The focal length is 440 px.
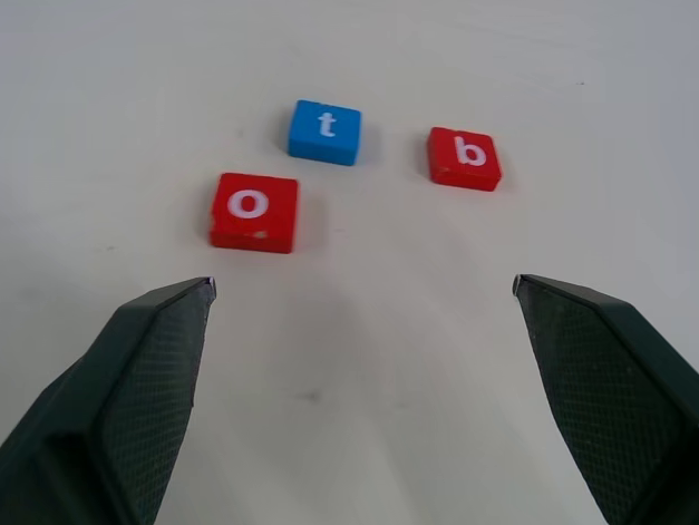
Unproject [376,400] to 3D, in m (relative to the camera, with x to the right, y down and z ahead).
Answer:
(0.008, 0.042, 0.135)

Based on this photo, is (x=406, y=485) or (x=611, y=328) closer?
(x=611, y=328)

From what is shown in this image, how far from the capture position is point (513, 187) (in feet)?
0.678

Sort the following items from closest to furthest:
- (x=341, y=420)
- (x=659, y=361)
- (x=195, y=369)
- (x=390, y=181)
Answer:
(x=659, y=361)
(x=195, y=369)
(x=341, y=420)
(x=390, y=181)

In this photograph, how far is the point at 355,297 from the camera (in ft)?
0.510

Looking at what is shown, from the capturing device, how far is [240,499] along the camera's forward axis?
0.348ft

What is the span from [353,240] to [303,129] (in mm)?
60

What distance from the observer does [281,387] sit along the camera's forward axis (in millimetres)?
130

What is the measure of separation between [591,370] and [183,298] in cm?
7.5

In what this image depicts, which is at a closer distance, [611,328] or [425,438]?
[611,328]

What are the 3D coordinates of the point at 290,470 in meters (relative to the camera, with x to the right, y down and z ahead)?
(-0.016, 0.056, 0.116)

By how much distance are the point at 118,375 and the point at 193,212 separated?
114mm

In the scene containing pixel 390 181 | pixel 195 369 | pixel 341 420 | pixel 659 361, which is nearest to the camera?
pixel 659 361

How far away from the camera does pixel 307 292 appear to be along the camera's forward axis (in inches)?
6.05

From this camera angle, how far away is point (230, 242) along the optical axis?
6.24 inches

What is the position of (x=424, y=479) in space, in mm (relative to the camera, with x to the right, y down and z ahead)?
(21, 61, 123)

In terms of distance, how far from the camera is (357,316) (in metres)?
0.151

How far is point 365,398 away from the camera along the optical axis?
0.134 metres

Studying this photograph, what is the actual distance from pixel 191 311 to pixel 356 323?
0.231ft

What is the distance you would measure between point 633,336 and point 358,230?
0.116 metres

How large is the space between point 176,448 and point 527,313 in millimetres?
79

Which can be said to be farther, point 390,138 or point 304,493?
point 390,138

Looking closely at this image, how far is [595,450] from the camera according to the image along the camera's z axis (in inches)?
2.88
